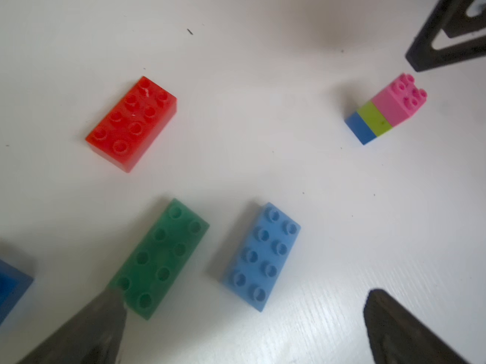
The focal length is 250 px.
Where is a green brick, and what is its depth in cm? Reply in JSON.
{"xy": [145, 277], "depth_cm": 15.1}
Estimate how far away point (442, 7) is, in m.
0.151
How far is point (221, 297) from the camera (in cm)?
17.8
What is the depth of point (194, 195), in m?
0.195
